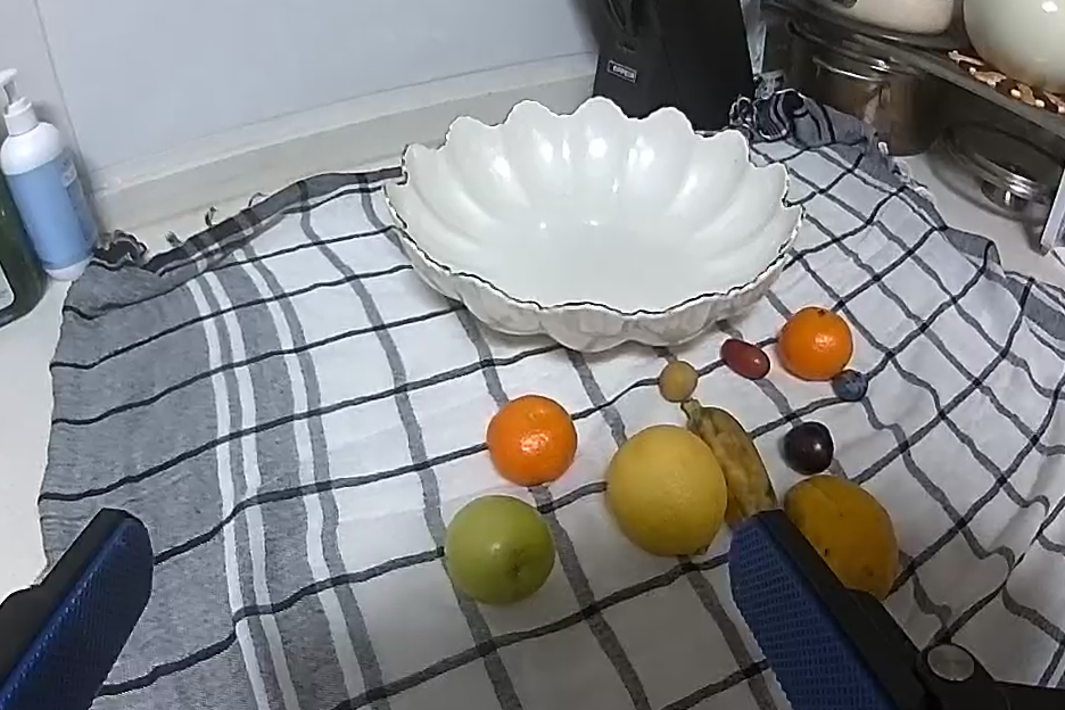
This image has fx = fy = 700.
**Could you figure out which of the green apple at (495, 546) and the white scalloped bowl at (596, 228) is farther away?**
the white scalloped bowl

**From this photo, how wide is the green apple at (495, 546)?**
roughly 1.9 inches

